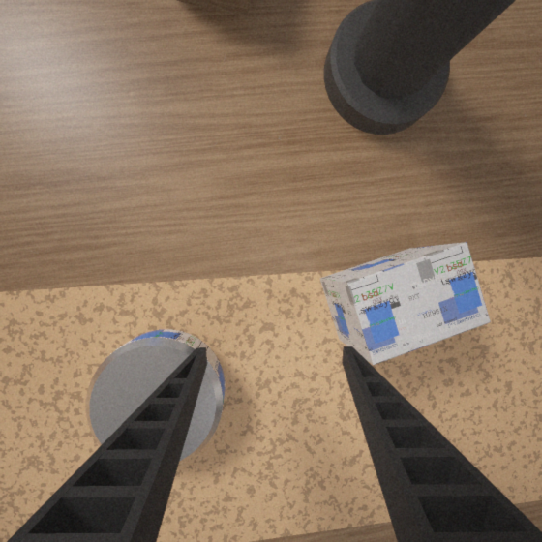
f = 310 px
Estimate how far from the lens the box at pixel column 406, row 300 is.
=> In this image, the depth of the box at pixel column 406, row 300 is roughly 7.0 inches.
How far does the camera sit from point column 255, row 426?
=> Seen from the camera, point column 255, row 426 lies at a depth of 9.3 inches.
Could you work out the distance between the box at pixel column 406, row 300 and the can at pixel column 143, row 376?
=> A straight line from the box at pixel column 406, row 300 to the can at pixel column 143, row 376 would be 6.5 inches long.
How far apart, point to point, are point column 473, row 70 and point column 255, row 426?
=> The real-world distance between point column 473, row 70 and point column 255, row 426 is approximately 13.0 inches.
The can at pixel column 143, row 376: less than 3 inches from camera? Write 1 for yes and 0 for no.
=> 0
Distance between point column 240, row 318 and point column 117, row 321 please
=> The segment joining point column 240, row 318 and point column 117, row 321 has a length of 3.5 inches.
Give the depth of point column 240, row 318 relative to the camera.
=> The scene depth at point column 240, row 318 is 9.2 inches.
